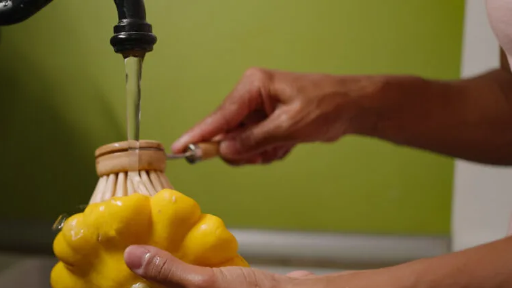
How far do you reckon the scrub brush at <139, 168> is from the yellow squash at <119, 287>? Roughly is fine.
around 10 cm
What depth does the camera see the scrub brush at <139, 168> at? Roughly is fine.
around 68 cm
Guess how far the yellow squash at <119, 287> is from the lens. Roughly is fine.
around 64 cm
